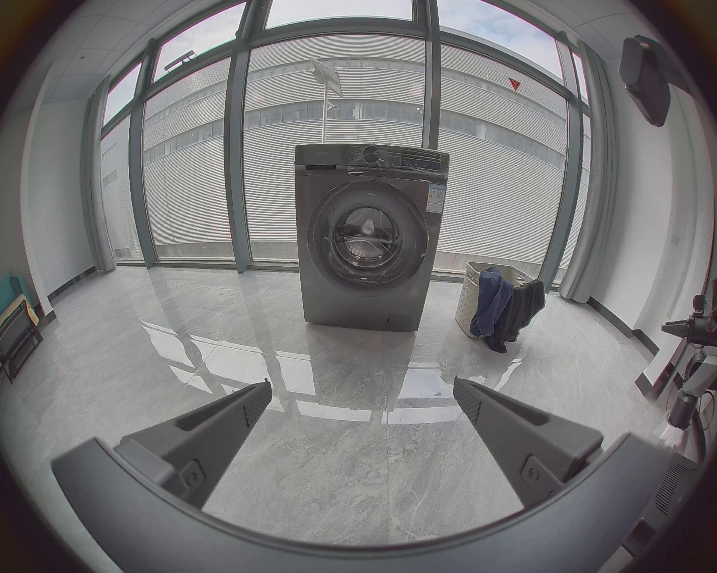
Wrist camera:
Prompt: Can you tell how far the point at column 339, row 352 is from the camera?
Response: Roughly 846mm from the viewpoint.

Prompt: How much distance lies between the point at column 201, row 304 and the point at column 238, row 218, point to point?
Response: I get 753mm.

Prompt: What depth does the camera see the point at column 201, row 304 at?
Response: Close to 1094mm.

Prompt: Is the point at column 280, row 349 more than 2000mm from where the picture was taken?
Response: No.

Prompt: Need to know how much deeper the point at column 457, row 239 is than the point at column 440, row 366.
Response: by 741mm

